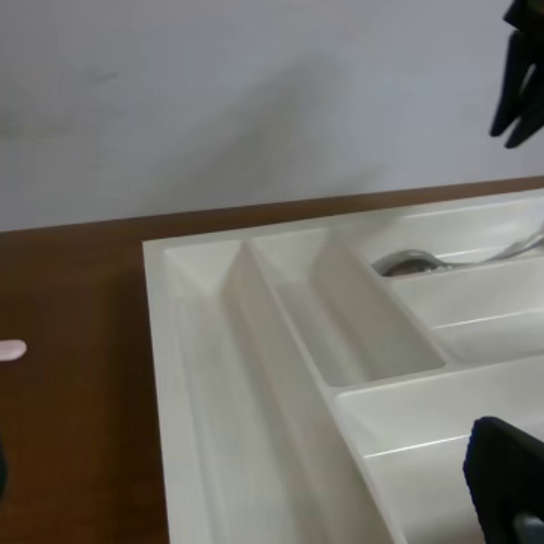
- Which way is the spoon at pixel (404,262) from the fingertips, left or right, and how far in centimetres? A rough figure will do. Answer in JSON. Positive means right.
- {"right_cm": 16}
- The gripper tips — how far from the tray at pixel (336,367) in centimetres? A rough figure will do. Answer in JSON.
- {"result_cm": 28}
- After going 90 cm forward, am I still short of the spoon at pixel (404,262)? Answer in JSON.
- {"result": false}
